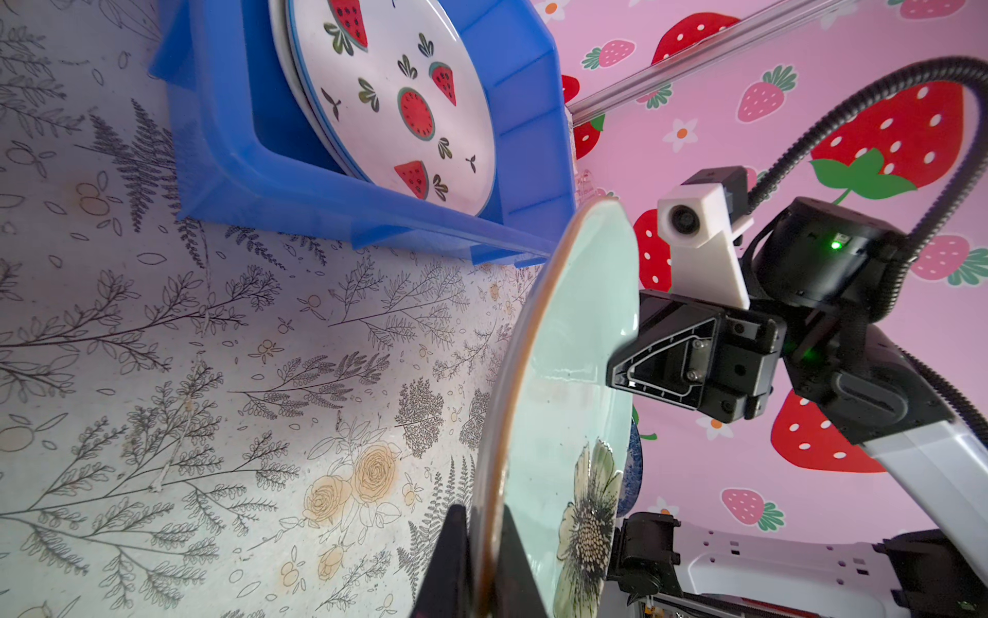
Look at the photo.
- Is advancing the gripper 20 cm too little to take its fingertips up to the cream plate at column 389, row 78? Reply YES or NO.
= YES
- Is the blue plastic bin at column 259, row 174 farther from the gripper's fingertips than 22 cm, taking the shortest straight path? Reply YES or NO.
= NO
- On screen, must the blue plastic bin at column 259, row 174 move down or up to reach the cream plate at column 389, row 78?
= up
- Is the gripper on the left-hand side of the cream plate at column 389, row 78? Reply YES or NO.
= NO
